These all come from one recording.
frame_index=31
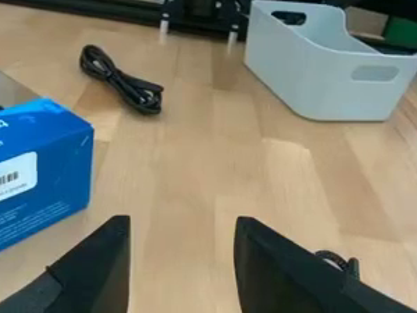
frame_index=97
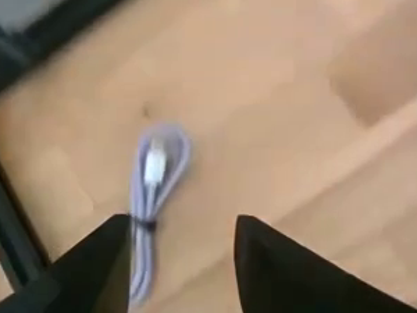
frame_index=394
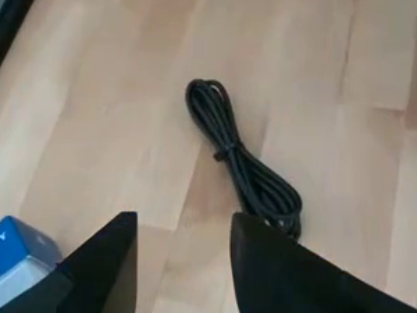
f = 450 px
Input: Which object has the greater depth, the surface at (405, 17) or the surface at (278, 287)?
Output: the surface at (405, 17)
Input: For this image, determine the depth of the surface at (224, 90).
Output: approx. 14.3 inches
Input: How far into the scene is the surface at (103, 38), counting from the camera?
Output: approx. 17.4 inches
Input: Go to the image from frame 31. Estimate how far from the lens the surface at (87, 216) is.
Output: approx. 12.2 inches
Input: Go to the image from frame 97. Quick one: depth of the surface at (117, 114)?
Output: approx. 10.4 inches
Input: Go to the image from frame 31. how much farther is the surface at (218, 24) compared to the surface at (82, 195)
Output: approx. 15.7 inches
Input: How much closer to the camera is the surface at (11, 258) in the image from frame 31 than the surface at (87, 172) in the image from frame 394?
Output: 4.4 inches
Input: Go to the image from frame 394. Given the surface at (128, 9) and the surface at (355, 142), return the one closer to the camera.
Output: the surface at (355, 142)
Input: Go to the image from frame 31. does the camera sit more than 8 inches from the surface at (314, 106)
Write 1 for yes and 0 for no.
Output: 1
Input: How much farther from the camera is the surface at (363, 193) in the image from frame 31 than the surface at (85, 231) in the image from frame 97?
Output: 6.1 inches
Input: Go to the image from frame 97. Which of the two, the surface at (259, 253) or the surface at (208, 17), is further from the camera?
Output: the surface at (208, 17)
